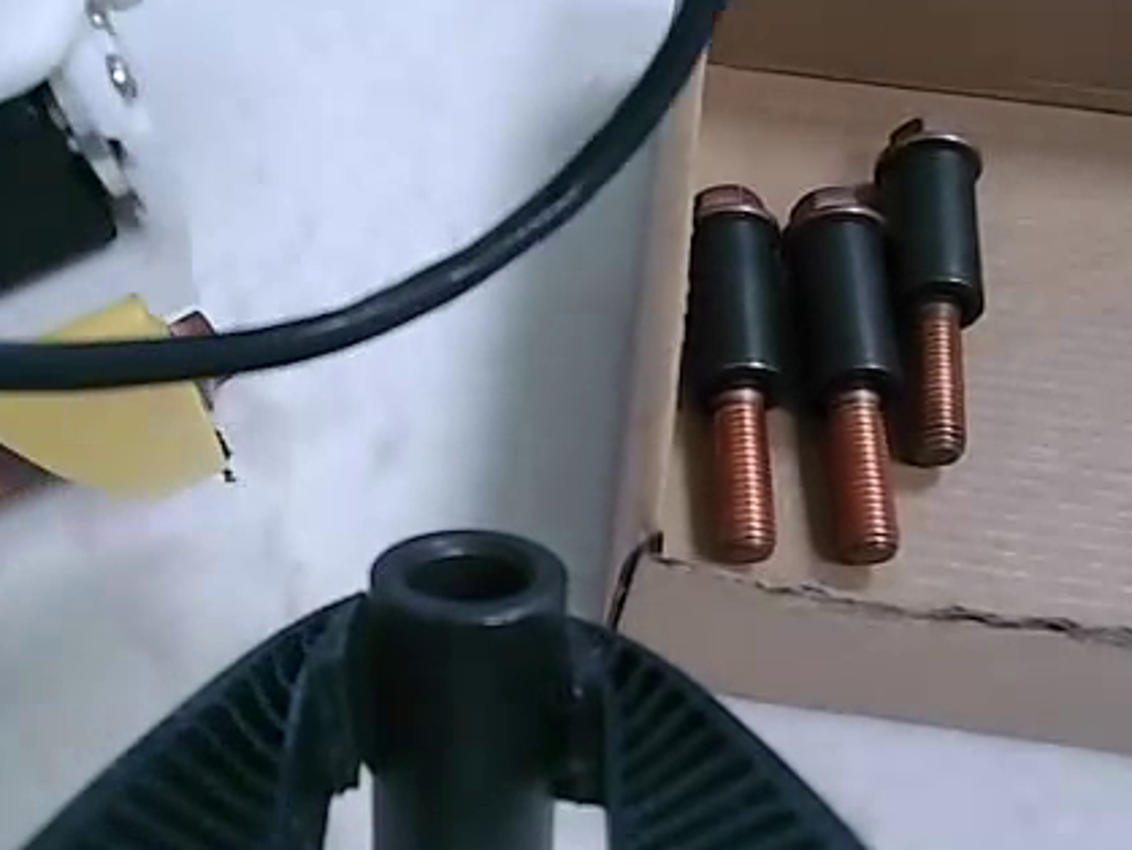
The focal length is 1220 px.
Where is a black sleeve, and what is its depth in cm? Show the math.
Pixel: (469, 740)
Edge pixels: (356, 732), (567, 732)
Size in pixels = 567 - 356 = 211 px
Real size ≈ 2.1 cm
Distance from the camera = focal length · real size / size in pixels = 1220 · 2.1 / 211 = 12.1 cm
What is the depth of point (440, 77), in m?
0.276
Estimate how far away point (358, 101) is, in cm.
27.2
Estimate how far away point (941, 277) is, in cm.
22.3
